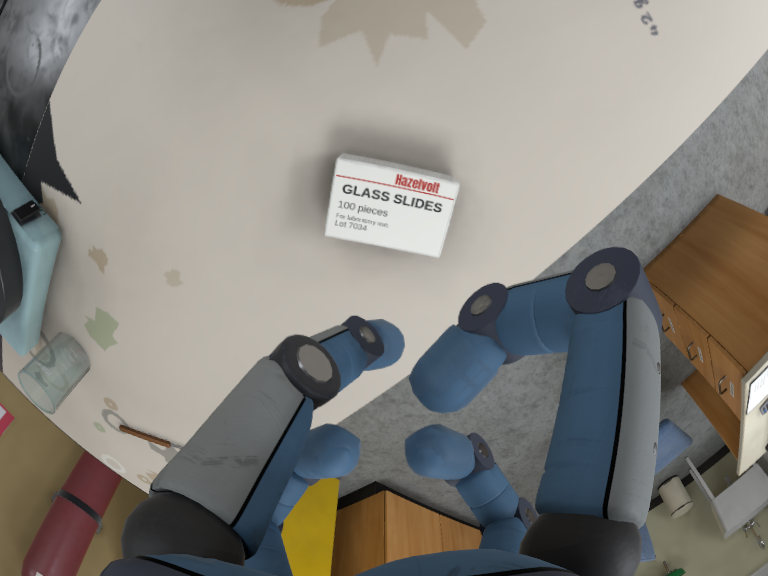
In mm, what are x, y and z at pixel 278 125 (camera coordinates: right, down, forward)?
(-84, -129, 256)

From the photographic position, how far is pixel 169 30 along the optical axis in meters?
0.209

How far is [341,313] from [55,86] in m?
0.400

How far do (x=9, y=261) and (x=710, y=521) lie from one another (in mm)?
4380

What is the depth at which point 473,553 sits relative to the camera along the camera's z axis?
2.9 cm

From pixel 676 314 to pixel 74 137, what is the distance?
5.589 ft

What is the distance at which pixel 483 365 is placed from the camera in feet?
0.280

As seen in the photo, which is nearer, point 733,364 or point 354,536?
point 733,364

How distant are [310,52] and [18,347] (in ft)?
1.783

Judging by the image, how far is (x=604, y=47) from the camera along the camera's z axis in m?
0.215

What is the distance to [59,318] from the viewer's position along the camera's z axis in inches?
13.62

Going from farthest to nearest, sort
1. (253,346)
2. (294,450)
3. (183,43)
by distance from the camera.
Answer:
1. (253,346)
2. (183,43)
3. (294,450)

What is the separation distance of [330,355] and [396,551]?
1986mm

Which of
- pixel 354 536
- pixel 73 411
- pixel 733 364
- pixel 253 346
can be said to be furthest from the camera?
pixel 354 536

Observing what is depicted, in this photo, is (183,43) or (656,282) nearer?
(183,43)

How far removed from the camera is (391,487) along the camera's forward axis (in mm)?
1996

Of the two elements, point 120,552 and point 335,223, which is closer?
point 335,223

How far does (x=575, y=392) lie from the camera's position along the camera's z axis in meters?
0.051

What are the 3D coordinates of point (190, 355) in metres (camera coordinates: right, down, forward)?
(-0.222, 0.077, 0.364)

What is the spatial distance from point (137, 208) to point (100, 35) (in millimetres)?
184

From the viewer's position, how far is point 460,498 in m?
2.083

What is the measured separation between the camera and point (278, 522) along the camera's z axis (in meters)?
0.108

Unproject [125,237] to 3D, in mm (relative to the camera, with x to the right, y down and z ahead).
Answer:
(-265, -52, 297)
